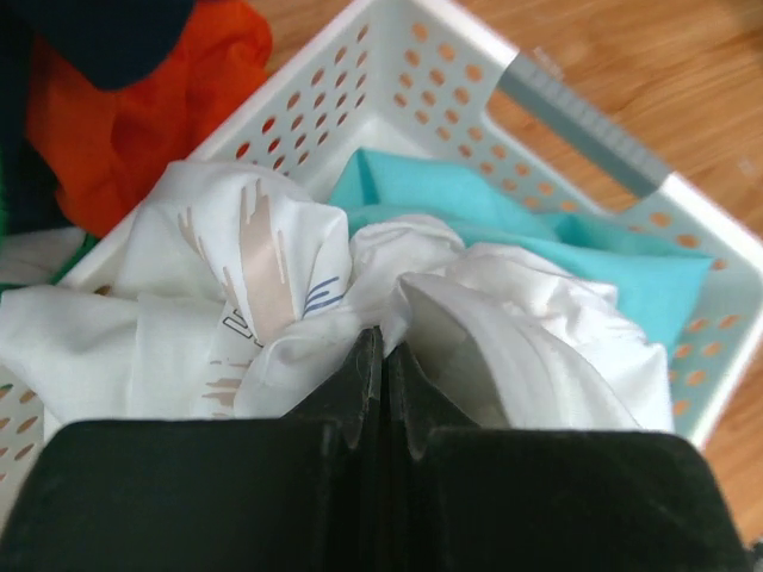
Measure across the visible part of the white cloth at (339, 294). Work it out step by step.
Actual size ~ 18.3 cm
Opposite edges: (17, 291), (615, 298)
Size in pixels = sqrt((615 - 17)**2 + (298 - 291)**2) = 598 px
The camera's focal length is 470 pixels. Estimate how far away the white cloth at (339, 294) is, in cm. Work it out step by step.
Distance = focal length * actual size / size in pixels = 470 * 18.3 / 598 = 14.4 cm
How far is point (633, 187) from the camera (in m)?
0.194
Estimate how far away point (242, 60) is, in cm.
24.3
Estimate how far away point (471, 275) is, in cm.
14.1
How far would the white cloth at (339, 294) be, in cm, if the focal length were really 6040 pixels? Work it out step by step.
Distance = focal length * actual size / size in pixels = 6040 * 18.3 / 598 = 184.8 cm
